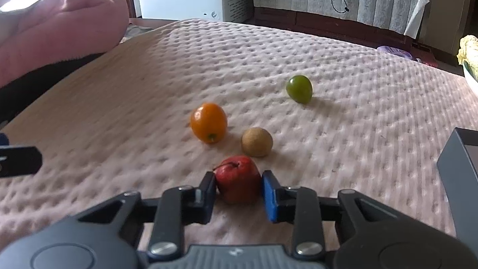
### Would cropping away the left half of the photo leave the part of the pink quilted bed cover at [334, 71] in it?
yes

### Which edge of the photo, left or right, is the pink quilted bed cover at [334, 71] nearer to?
right

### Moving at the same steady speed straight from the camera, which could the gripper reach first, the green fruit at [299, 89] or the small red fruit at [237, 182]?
the small red fruit

